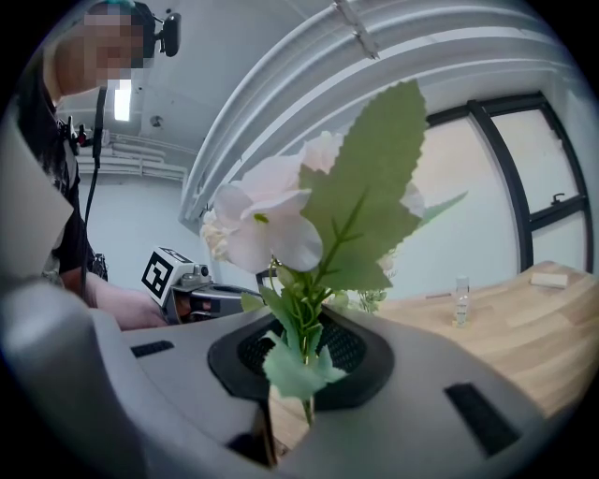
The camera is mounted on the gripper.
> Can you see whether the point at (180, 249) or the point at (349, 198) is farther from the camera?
The point at (180, 249)
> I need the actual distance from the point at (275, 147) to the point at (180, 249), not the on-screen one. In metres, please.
Around 2.26 metres
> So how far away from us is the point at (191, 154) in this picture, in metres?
Around 1.90 metres
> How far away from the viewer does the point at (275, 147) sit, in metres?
Around 1.15 metres
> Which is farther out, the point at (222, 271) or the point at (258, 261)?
The point at (222, 271)
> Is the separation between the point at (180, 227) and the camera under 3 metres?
Yes
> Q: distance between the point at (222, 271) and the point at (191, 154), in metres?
Around 2.12 metres
